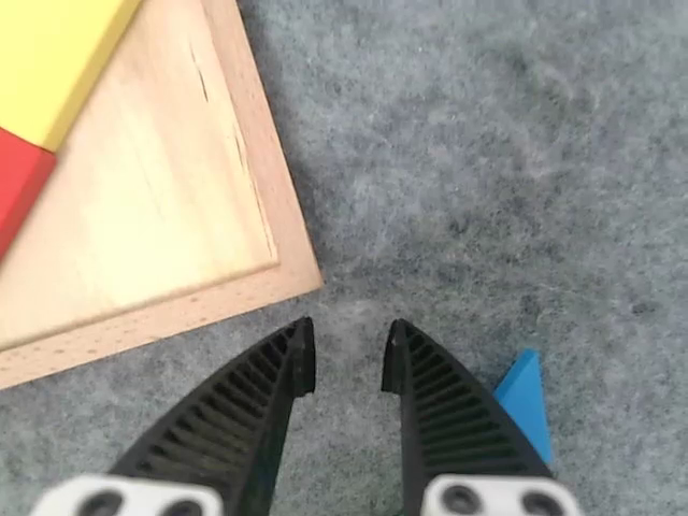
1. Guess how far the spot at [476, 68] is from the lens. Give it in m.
0.157 m.
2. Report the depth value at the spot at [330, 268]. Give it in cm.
15.2 cm.
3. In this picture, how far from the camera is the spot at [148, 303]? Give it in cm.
14.4 cm.
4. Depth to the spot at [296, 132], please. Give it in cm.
15.2 cm.
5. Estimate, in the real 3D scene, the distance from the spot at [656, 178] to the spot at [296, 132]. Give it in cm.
12.0 cm.
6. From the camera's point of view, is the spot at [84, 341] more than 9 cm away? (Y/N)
Y.
